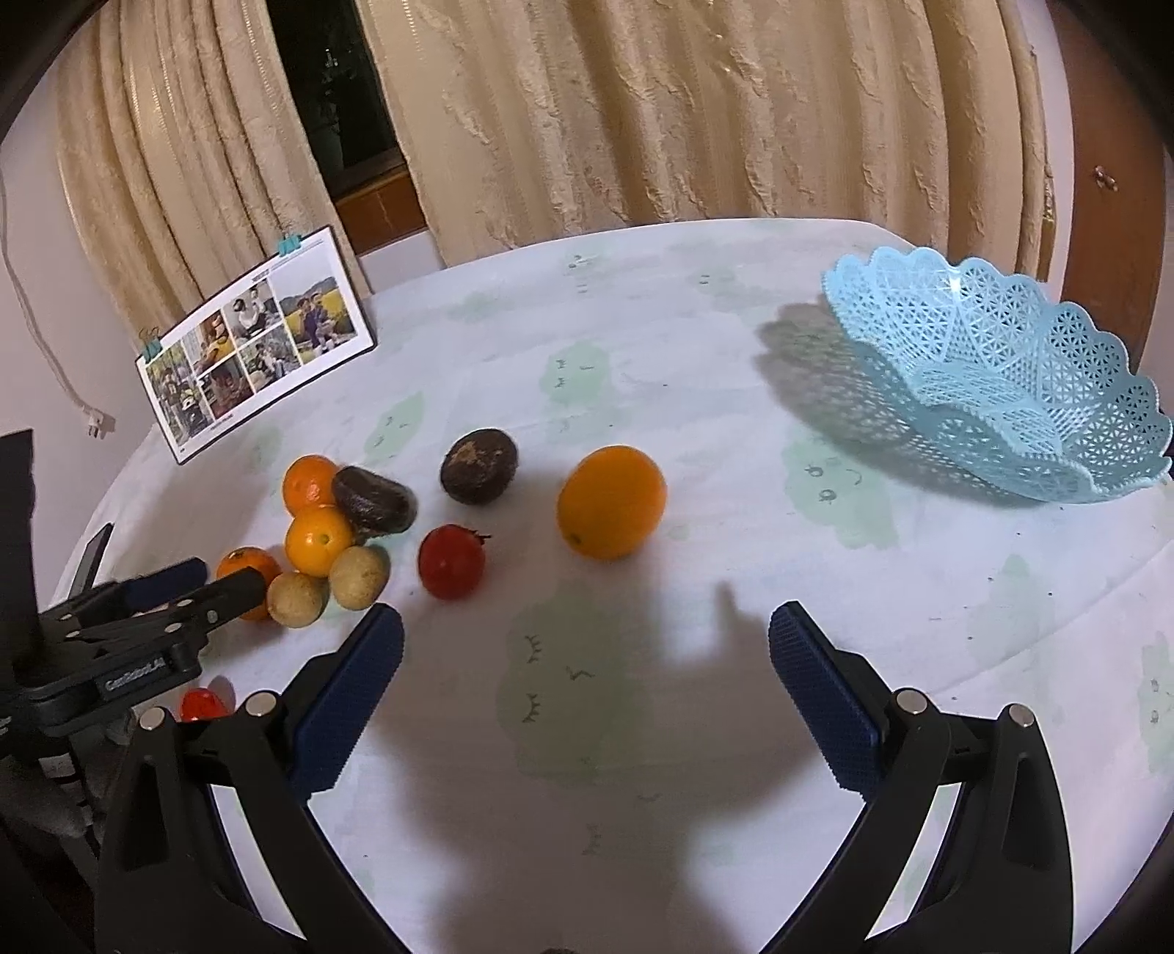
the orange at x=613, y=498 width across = 35 millimetres
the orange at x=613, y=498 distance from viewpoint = 154 millimetres
